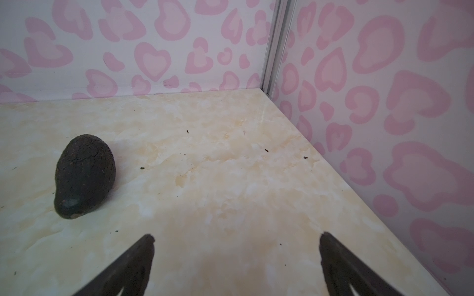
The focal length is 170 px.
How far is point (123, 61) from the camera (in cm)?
35.5
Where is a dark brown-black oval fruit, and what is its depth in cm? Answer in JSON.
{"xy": [84, 177], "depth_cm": 16.9}
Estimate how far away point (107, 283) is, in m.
0.063
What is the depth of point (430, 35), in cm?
20.0
